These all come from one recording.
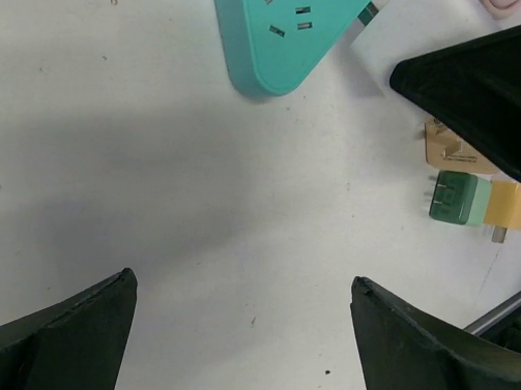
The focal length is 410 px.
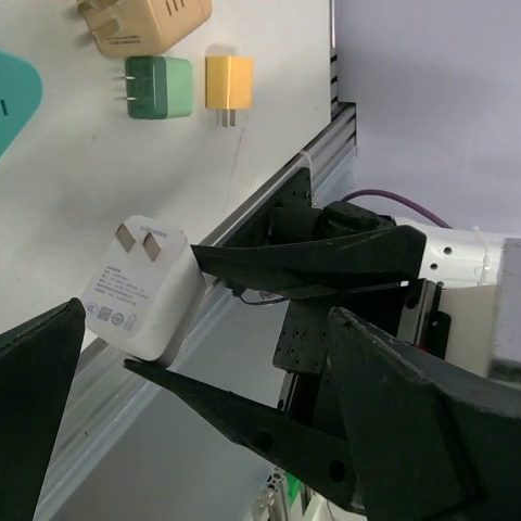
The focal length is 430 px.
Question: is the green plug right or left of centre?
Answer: Left

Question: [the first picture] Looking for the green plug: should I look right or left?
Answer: Right

